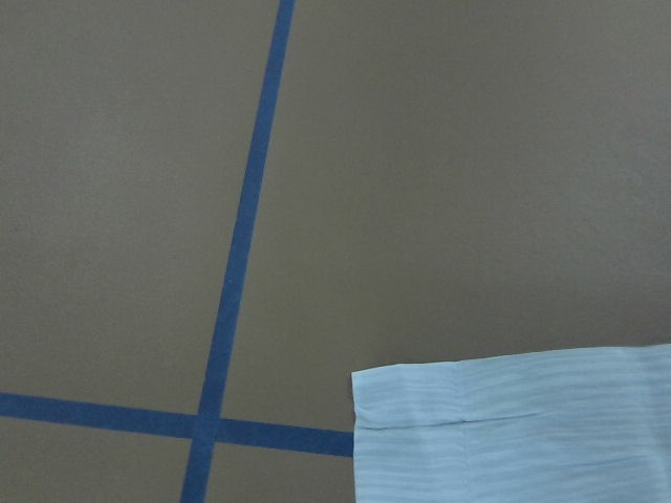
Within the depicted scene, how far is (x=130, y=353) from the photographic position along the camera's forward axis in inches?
8.83

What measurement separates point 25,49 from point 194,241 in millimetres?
173

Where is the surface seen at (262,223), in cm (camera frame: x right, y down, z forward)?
(-3.8, -1.6, 25.2)

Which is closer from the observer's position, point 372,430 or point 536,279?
point 372,430

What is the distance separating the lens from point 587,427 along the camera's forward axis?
214 mm

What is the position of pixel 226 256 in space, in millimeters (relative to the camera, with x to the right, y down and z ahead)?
(-55, 1, 245)

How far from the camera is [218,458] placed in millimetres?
207

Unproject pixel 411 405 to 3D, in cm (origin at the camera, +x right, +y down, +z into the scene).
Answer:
(3.3, 6.7, 21.5)

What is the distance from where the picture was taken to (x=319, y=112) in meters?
0.28

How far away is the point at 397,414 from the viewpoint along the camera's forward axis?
21.4 cm

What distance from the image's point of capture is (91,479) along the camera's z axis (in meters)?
0.20

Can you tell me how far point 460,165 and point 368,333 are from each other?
109 millimetres

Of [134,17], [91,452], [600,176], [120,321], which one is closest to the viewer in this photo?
[91,452]

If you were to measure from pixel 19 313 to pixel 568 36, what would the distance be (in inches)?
13.85

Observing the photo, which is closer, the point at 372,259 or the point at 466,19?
the point at 372,259

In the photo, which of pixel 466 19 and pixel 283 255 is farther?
pixel 466 19

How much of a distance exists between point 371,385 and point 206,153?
0.15 meters

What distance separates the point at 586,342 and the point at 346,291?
116 millimetres

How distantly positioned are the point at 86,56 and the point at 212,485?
0.26 m

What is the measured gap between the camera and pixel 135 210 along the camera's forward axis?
9.98 inches

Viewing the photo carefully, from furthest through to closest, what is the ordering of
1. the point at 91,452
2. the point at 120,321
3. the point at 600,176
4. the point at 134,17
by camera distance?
the point at 134,17 > the point at 600,176 > the point at 120,321 > the point at 91,452

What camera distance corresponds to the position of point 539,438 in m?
0.21

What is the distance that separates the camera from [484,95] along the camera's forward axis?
0.29 meters
